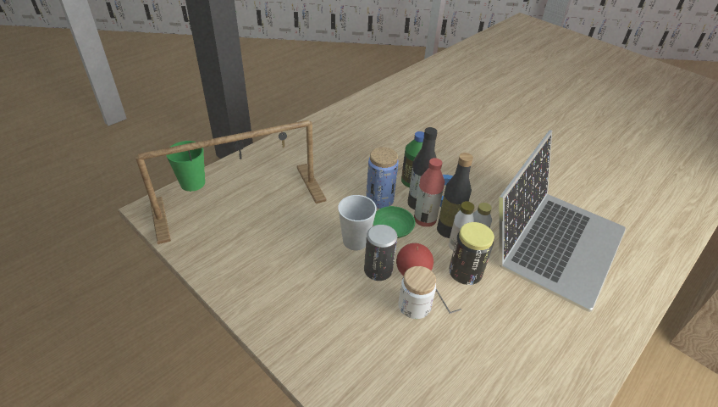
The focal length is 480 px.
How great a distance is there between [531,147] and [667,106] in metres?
0.624

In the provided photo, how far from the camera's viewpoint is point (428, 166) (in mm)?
1173

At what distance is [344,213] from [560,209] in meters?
0.584

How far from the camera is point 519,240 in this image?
1.191m

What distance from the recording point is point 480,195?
132.5 cm

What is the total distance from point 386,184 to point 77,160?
1.908 meters

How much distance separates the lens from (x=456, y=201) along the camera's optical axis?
1.118m

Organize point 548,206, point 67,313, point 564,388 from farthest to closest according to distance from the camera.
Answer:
1. point 67,313
2. point 548,206
3. point 564,388

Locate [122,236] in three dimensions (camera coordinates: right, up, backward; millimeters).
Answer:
(-1006, -139, -2058)

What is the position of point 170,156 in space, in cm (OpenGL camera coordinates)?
(-45.3, 11.3, -116.4)

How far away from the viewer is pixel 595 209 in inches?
51.27

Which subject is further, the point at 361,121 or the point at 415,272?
the point at 361,121

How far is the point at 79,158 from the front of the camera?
242.1 centimetres

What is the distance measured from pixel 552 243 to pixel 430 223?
0.300 meters

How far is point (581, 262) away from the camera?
3.762ft

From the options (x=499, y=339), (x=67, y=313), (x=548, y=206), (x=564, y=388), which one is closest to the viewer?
(x=564, y=388)

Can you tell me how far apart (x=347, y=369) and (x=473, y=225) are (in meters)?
0.402

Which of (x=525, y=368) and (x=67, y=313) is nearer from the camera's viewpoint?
(x=525, y=368)

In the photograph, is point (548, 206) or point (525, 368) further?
point (548, 206)

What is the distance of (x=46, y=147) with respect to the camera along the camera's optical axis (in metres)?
2.480

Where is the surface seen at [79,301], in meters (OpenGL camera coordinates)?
(-1.047, -0.366, -1.812)

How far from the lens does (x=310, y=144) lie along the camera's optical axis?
122.8 centimetres

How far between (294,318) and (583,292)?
25.32 inches
